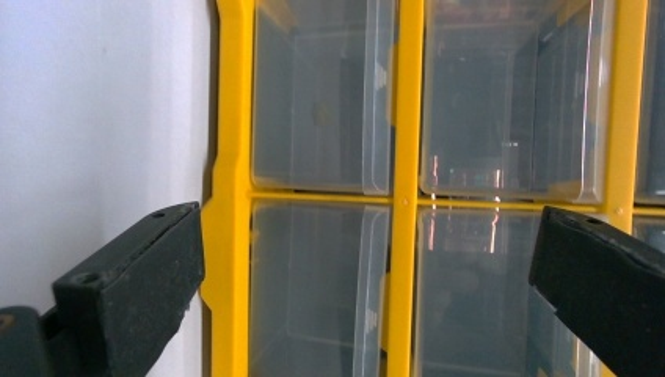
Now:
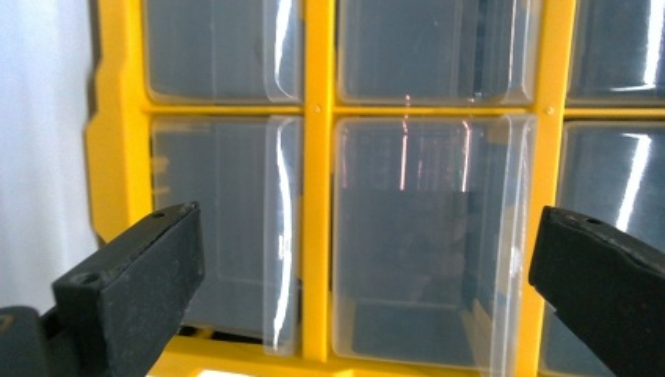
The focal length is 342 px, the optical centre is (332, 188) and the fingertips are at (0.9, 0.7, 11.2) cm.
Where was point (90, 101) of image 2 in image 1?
[206, 189]
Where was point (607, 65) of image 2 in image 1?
out of view
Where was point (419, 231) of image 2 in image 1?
[494, 309]
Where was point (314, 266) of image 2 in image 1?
[398, 337]
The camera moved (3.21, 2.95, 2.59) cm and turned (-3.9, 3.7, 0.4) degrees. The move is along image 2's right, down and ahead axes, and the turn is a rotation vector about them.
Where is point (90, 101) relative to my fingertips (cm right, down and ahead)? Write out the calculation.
In image 1: (206, 189)
Lens distortion: small
Corrected for the turn = (206, 189) rotated by (3.9, -3.7, -0.4) degrees = (180, 166)
Shift in x = 180 - 90 = 90 px
Pixels from centre = 180 - 332 = -152 px
Depth = (focal length · move right - pixels from centre · move ahead) / shift = (342 · 3.21 - (-152) · 2.59) / 90 = (1097.82 - (-393.68)) / 90 = 1491.5 / 90 = 16.6 cm
Right of the camera ≈ -11.9 cm
Down from the camera ≈ -4.3 cm
Offset = (right, down, depth) - fingertips = (-11.9, -4.3, 16.6) - (0.9, 0.7, 11.2) = (-12.8, -5.0, 5.4) cm
Would the fingertips close on that exact spot? no
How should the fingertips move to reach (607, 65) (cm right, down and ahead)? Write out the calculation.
In image 1: out of view, so can't triangulate
Depth by eye ≈ 13.4 cm
Right of the camera = (x - centre x) · depth / focal length = (607 - 332) · 13.4 / 342 = 10.8 cm
Down from the camera = (y - centre y) · depth / focal length = (65 - 188) · 13.4 / 342 = -4.8 cm
Offset = (right, down, depth) - fingertips = (10.8, -4.8, 13.4) - (0.9, 0.7, 11.2) = (9.9, -5.5, 2.2) cm
Would the fingertips close on that exact spot? no
